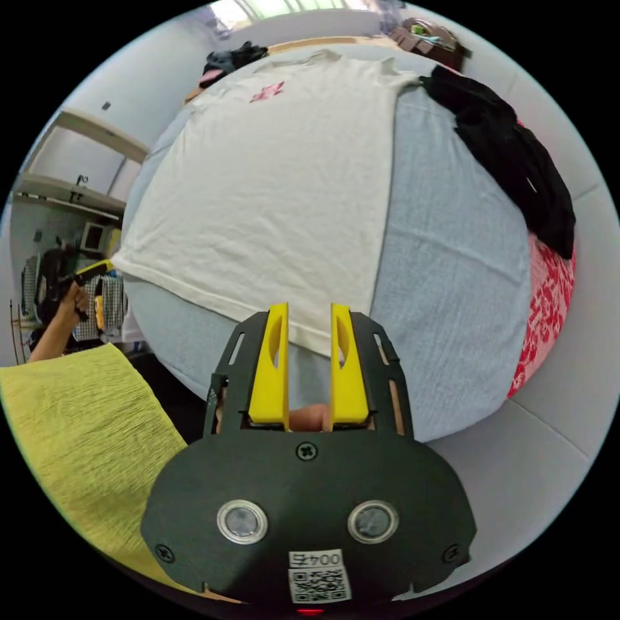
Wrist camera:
Q1. The point at [447, 361]: more than 0.5 metres from the lens or not?
(1) No (2) Yes
A1. 1

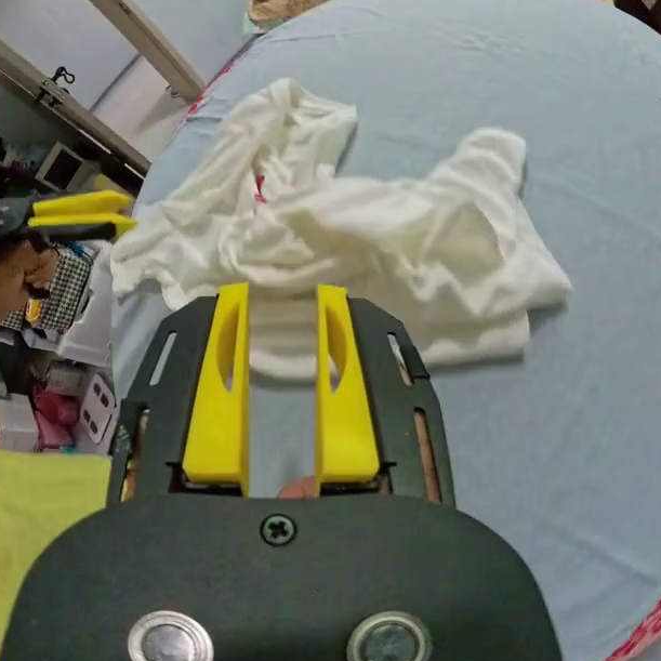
Q2. The point at [189, 528]: more than 0.021 metres from the lens or not?
(1) No (2) Yes
A2. 2

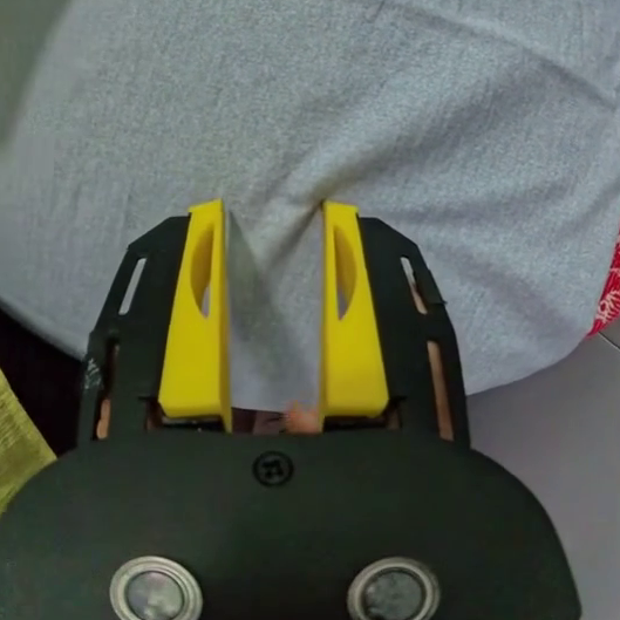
Q3. The point at [72, 250]: more than 0.7 metres from the lens or not?
(1) Yes (2) No
A3. 2

